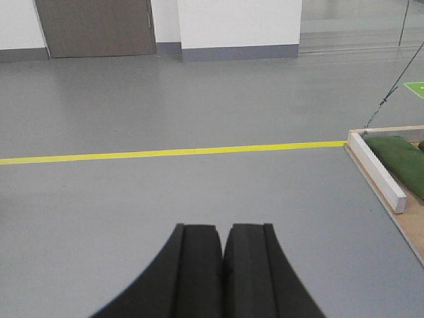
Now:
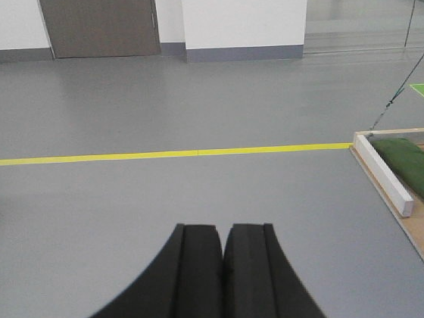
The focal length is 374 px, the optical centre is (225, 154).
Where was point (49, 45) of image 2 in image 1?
[45, 45]
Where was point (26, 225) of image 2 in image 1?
[23, 223]
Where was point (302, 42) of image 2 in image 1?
[297, 41]
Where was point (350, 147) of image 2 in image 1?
[345, 145]
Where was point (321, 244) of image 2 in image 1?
[316, 240]
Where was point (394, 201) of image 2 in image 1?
[388, 197]
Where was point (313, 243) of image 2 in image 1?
[307, 239]
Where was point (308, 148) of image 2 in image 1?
[303, 146]
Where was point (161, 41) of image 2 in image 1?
[157, 41]
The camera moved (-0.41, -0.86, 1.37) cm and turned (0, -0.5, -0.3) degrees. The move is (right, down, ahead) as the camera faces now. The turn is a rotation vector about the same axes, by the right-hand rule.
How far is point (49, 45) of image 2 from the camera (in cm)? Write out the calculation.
Same point in image 1: (45, 45)
Lens distortion: small
With the camera's turn undone = (45, 45) rotated by (0, 0.5, 0.3) degrees = (50, 45)
Disparity in x = 50 - 49 = 1 px, too small to triangulate
Depth by eye ≈ 321.0 cm
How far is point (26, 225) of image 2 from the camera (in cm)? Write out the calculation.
Same point in image 1: (23, 223)
Lens distortion: small
With the camera's turn undone = (23, 223) rotated by (0, 0.5, 0.3) degrees = (27, 222)
Disparity in y = 222 - 225 = -3 px, too small to triangulate
Depth by eye ≈ 145.6 cm
